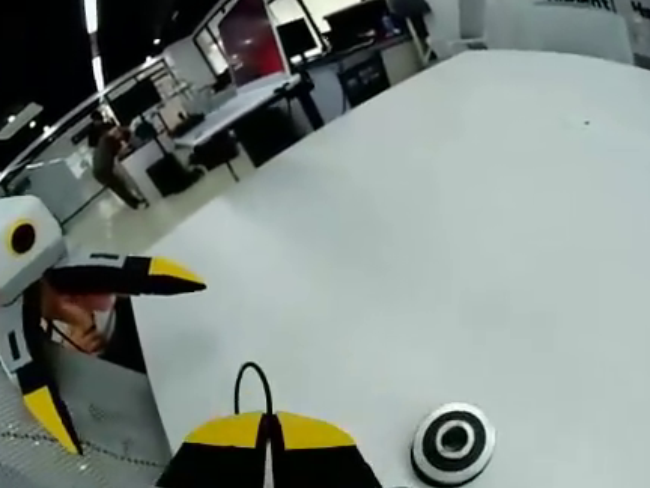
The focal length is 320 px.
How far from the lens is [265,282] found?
0.296 m

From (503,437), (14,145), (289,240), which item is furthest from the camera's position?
(14,145)

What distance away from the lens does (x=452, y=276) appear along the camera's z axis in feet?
0.739

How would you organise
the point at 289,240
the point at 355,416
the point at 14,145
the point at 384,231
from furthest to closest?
the point at 14,145 > the point at 289,240 > the point at 384,231 > the point at 355,416

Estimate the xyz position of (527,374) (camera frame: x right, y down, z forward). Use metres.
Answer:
(0.121, 0.072, 0.146)

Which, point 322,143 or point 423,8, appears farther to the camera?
point 423,8

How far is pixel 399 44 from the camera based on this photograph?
189.4 centimetres

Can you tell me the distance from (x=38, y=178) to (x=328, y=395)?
18.465 ft

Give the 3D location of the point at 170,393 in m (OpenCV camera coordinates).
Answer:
(-0.123, 0.125, 0.219)

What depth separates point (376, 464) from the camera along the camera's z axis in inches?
5.48

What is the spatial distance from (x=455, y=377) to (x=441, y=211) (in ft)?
0.540

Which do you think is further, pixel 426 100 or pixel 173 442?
pixel 426 100

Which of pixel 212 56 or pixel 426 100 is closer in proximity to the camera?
pixel 426 100

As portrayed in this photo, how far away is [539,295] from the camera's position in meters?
0.181

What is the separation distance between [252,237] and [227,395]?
0.206 m

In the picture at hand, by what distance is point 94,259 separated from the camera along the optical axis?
0.656 feet

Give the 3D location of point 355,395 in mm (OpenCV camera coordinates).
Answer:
(21, 91, 178)

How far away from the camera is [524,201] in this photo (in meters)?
0.255

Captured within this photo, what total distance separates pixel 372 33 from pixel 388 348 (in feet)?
8.157

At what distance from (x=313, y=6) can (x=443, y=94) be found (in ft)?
11.478

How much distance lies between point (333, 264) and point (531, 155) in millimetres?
265

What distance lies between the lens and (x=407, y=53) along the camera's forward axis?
1.951 meters

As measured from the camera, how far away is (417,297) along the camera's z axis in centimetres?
22.2
